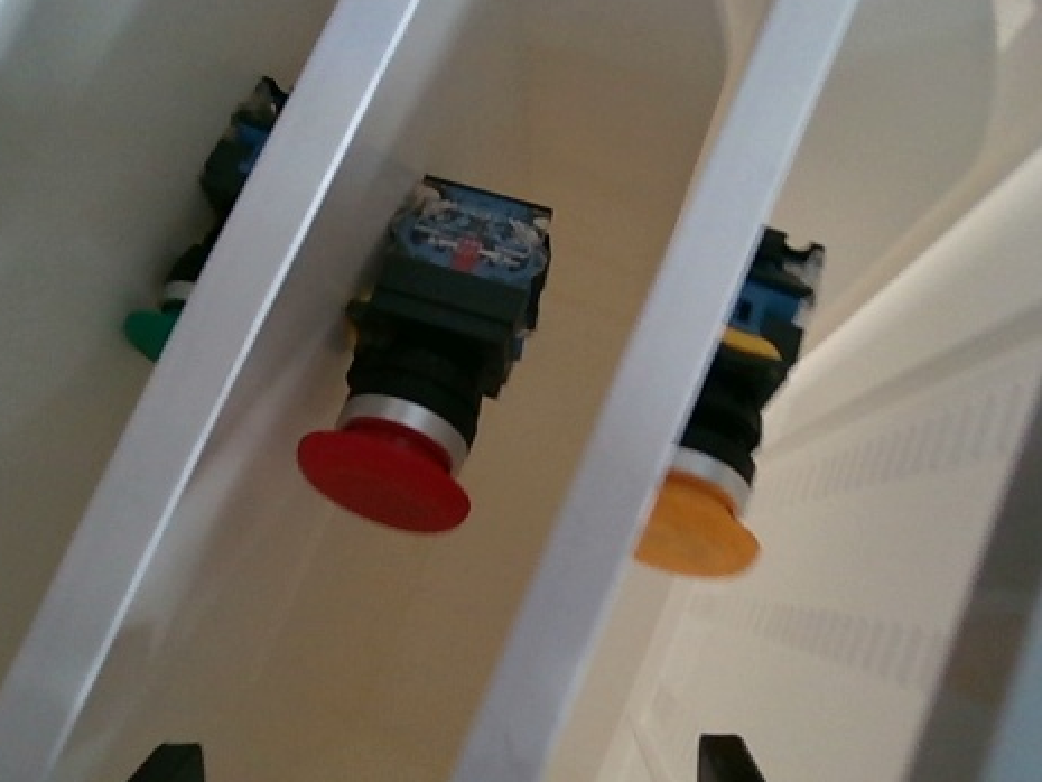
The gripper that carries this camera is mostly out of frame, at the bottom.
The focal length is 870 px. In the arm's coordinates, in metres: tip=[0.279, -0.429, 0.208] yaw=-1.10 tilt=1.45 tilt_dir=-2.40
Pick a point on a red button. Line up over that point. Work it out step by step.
Red button: at (388, 473)
Where the gripper would land: (191, 637)
Offset right in the picture: about 0.045 m
Offset up in the picture: about -0.004 m
Picture right, in the arm's axes = (cos(yaw), sin(yaw)) = (cos(-1.10), sin(-1.10)) = (0.454, -0.891)
Picture up, in the arm's axes = (-sin(yaw), cos(yaw)) = (0.891, 0.454)
Move = offset right * picture right + offset up * picture up = 0.045 * (0.454, -0.891) + (-0.004) * (0.891, 0.454) = (0.017, -0.042) m
Target = tip + move = (0.279, -0.429) + (0.017, -0.042) = (0.296, -0.471) m
Length of the move = sqrt(0.017^2 + (-0.042)^2) = 0.045 m
Lined up before moving (within 0.02 m)? 0.045 >= 0.02, so no
